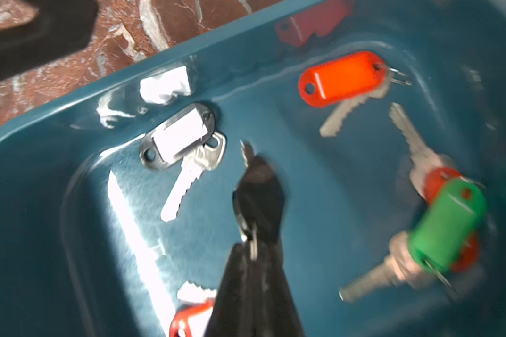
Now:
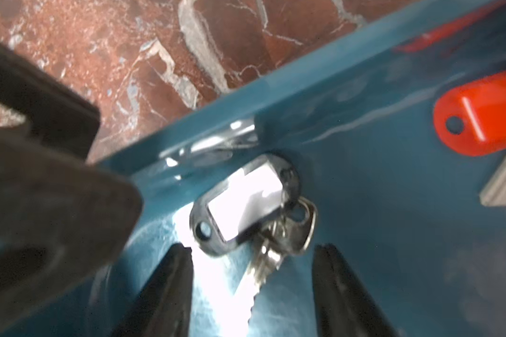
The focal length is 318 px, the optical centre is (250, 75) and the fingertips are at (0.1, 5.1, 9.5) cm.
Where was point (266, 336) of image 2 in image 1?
[187, 223]
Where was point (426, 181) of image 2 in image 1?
[291, 122]
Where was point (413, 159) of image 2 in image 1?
[285, 108]
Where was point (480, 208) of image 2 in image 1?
[320, 137]
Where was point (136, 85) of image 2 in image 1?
[104, 56]
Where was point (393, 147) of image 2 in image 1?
[274, 101]
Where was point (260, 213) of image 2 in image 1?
[188, 141]
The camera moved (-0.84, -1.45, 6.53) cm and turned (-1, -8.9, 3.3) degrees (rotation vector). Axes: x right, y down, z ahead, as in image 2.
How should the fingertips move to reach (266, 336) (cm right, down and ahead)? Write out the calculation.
In image 1: (187, 223)
Lens distortion: small
Without the rotation = (187, 223) rotated by (1, 8.9, -3.3) degrees = (246, 216)
Shift in y = 216 − 336 = -120 px
Pixels from centre = 216 − 75 = 141 px
Depth = (focal length × move down − pixels from centre × move ahead) ÷ shift = (318 × (-1.45) − 141 × 6.53) ÷ (-120) = (-461.1 − 920.73) ÷ (-120) = -1381.83 ÷ (-120) = 11.5 cm
Right of the camera ≈ 0.6 cm
Down from the camera ≈ 8.8 cm
Offset = (right, down, depth) − fingertips = (0.6, 8.8, 11.5) − (0.1, 5.1, 9.5) = (0.5, 3.7, 2.0) cm
Between the fingers? no
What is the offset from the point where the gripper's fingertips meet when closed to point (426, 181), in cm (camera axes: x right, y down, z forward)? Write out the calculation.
In image 1: (291, 122)
Lens distortion: small
Without the rotation = (291, 122) rotated by (1, 8.9, -3.3) degrees = (345, 114)
Shift in x = 345 − 426 = -81 px
Pixels from centre = 345 − 250 = 95 px
Depth = (focal length × move right − pixels from centre × move ahead) ÷ shift = (318 × (-0.84) − 95 × 6.53) ÷ (-81) = (-267.12 − 620.35) ÷ (-81) = -887.47 ÷ (-81) = 11.0 cm
Right of the camera ≈ 6.1 cm
Down from the camera ≈ 3.4 cm
Offset = (right, down, depth) − fingertips = (6.1, 3.4, 11.0) − (0.1, 5.1, 9.5) = (6.0, -1.7, 1.5) cm
Between the fingers? no
